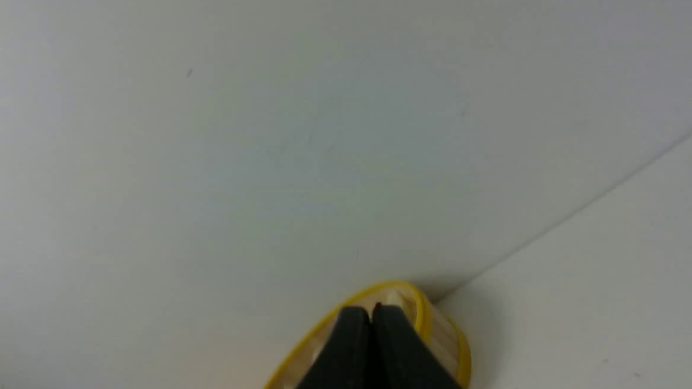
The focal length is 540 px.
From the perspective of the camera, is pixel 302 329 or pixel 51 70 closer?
pixel 51 70

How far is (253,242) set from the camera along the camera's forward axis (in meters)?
0.633

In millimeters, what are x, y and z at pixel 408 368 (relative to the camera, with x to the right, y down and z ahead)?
(10, 28, 86)

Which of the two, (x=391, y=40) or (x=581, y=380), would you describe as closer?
(x=581, y=380)

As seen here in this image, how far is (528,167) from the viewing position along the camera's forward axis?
555mm

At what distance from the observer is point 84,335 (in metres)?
0.727

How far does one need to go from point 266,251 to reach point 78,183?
0.726 ft

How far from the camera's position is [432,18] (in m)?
0.496

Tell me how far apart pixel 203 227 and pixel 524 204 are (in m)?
0.362

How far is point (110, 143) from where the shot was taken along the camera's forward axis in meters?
0.581

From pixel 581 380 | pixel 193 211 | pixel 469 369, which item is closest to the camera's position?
pixel 581 380

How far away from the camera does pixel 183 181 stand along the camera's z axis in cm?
59.8

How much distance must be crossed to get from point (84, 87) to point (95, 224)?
0.169 meters

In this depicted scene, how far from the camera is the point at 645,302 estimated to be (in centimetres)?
41.7

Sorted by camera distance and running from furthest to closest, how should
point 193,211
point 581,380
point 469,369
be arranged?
point 193,211 > point 469,369 > point 581,380

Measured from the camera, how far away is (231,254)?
0.644 meters

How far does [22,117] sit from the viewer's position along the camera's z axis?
572mm

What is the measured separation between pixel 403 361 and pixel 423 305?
0.448 metres

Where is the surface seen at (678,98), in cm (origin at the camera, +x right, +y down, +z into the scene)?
(30.8, -8.9, 50.1)

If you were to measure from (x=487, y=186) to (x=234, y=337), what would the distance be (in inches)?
15.15

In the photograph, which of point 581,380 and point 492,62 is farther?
point 492,62

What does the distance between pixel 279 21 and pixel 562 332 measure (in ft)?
1.241

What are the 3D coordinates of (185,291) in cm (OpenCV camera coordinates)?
(-20.2, 12.2, 67.8)
